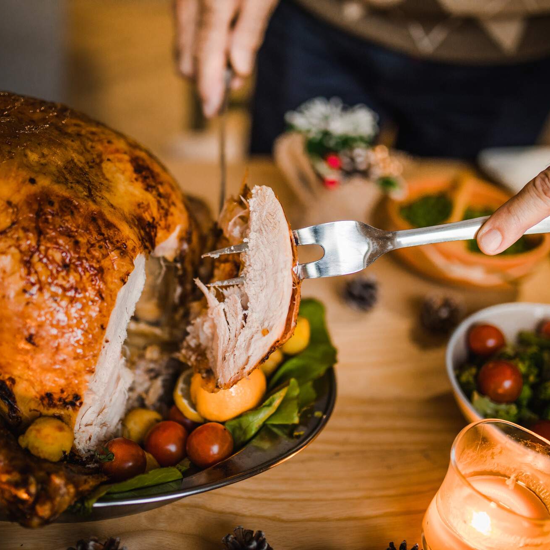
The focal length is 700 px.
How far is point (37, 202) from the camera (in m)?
0.410
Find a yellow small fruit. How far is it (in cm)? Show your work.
Position in the image: (229, 397)
Edges: (195, 405), (266, 386)
Size in pixels = √((266 − 195)² + (405 − 386)²) = 73 px
Physical size ≈ 4.9 cm
Depth = focal length × physical size ÷ size in pixels = 700 × 4.9 ÷ 73 = 47.0 cm
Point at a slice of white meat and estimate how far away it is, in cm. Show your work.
Position in the image: (251, 300)
Edges: (220, 387), (272, 189)
Size in pixels = √((272 − 220)² + (387 − 189)²) = 205 px
Physical size ≈ 12.6 cm
Depth = focal length × physical size ÷ size in pixels = 700 × 12.6 ÷ 205 = 43.0 cm
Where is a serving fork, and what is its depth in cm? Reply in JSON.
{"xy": [377, 242], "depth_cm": 44.1}
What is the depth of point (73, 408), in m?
0.411
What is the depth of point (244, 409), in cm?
46.7
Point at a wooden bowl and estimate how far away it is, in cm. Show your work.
Position in the image: (457, 252)
Edges: (387, 201), (527, 273)
Size in pixels = √((527 − 387)² + (273 − 201)²) = 157 px
Physical size ≈ 14.9 cm
Depth = focal length × physical size ÷ size in pixels = 700 × 14.9 ÷ 157 = 66.4 cm
